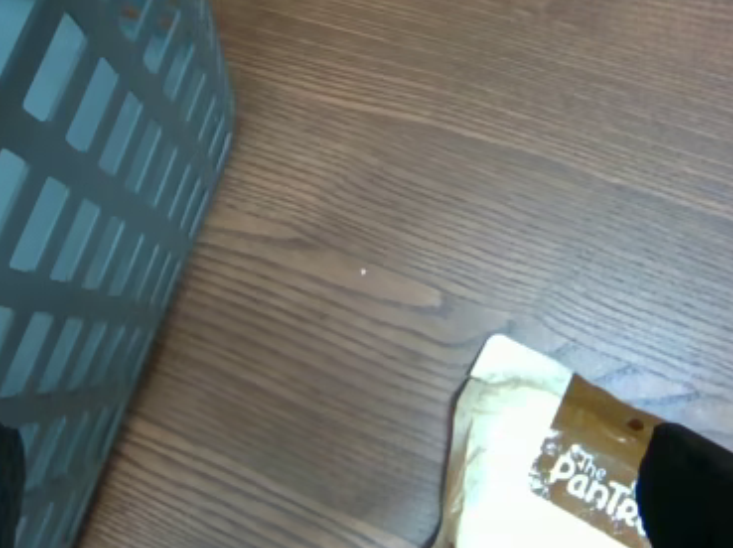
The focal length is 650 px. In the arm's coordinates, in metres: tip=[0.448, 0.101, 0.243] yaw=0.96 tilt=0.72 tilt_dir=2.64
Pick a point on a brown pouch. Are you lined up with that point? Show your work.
Brown pouch: at (543, 523)
Spot straight below the gripper: (364, 414)
Offset right in the picture ≈ 0.080 m
Offset up in the picture ≈ -0.046 m
Picture right, in the arm's axes = (cos(yaw), sin(yaw)) = (cos(0.96), sin(0.96)) = (0.574, 0.819)
Picture up, in the arm's axes = (-sin(yaw), cos(yaw)) = (-0.819, 0.574)
Move = offset right × picture right + offset up × picture up = 0.080 × (0.574, 0.819) + (-0.046) × (-0.819, 0.574) = (0.084, 0.039) m
New position = tip + move = (0.448, 0.101) + (0.084, 0.039) = (0.532, 0.140) m
Length of the move = √(0.084² + 0.039²) = 0.093 m
Lined up (within 0.02 m)? 0.093 ≥ 0.02, so no
